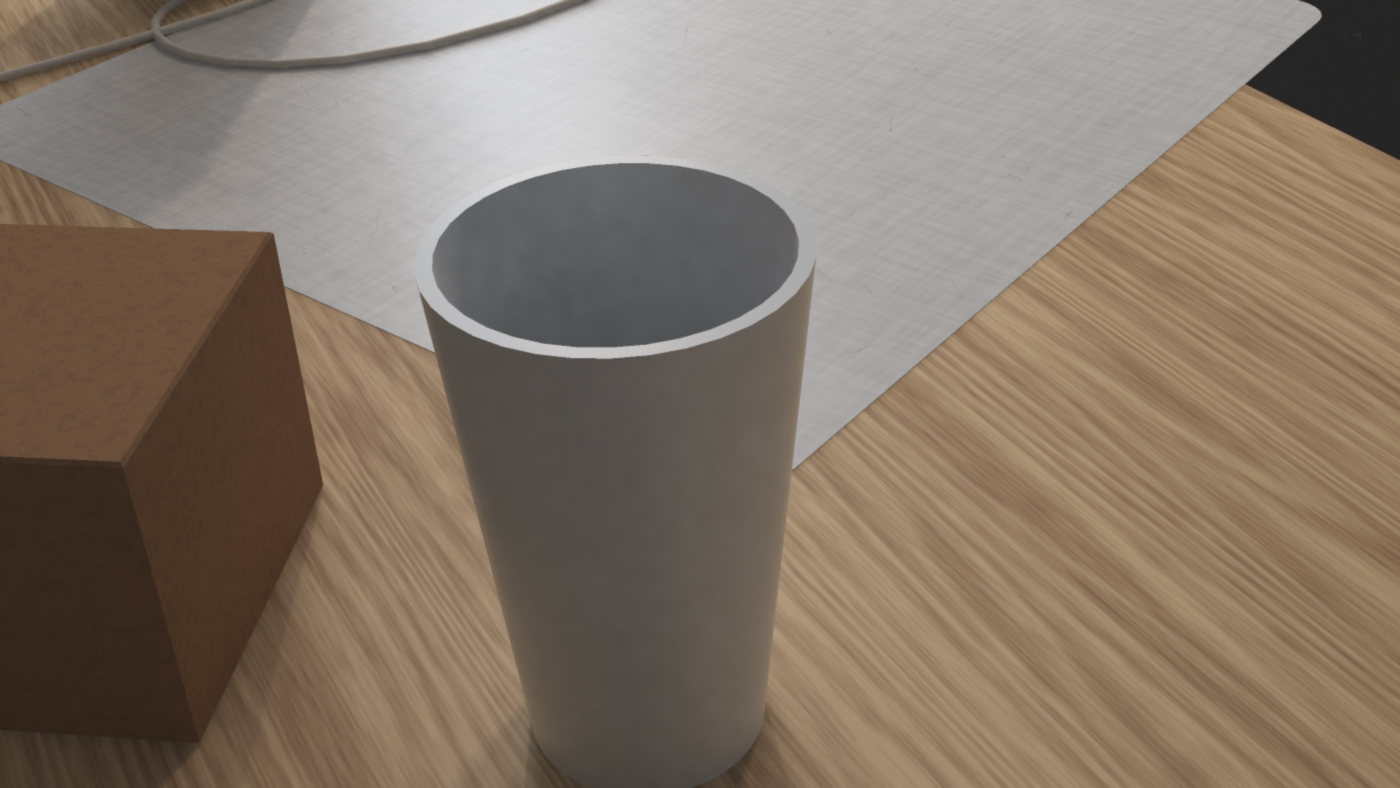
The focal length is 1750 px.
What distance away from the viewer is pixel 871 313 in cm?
47.9

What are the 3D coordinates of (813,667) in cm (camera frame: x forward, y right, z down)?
(36.6, 2.4, 5.7)

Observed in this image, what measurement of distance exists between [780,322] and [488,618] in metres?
0.132

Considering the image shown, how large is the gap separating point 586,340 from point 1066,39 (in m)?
0.346

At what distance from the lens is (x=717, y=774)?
34.2 cm

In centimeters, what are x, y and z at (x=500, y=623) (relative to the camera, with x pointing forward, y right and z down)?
(38.1, -4.4, 5.0)

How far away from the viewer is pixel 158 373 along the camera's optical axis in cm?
33.7

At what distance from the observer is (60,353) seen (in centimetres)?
34.4

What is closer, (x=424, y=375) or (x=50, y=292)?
(x=50, y=292)

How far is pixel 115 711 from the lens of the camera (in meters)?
0.351

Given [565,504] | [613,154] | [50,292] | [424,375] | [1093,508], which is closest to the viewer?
[565,504]

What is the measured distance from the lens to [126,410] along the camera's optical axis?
327 mm

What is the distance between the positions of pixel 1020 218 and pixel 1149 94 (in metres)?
0.099

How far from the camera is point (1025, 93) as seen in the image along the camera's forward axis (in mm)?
591

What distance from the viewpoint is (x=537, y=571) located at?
1.002ft

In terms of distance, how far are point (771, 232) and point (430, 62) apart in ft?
1.140

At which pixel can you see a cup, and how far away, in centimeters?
(628, 444), 28.0 centimeters

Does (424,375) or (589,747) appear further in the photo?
(424,375)
